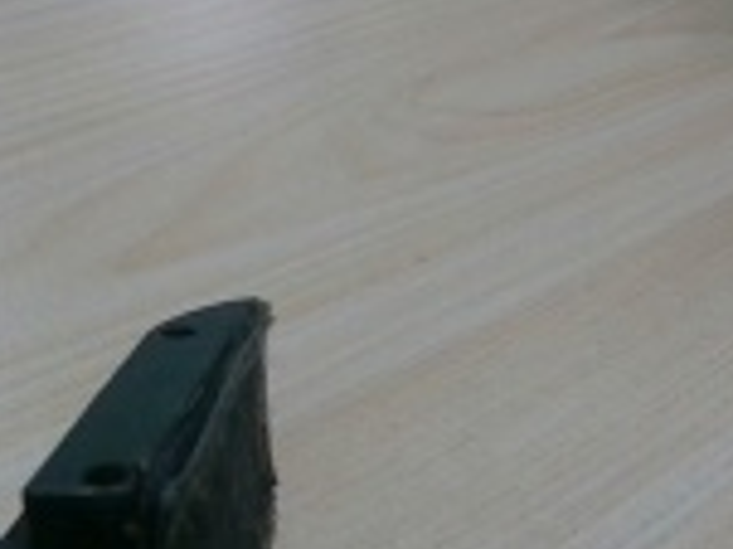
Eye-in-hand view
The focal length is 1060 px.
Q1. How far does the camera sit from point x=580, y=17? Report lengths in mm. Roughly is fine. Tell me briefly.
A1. Somewhere near 297 millimeters.

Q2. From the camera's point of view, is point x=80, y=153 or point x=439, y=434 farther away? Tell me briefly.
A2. Point x=80, y=153 is further away.

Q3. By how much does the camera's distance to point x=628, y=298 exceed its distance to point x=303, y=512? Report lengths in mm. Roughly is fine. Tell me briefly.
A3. Looks like 41 millimeters.

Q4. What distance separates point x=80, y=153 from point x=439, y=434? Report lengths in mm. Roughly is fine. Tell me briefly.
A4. ~111 millimeters

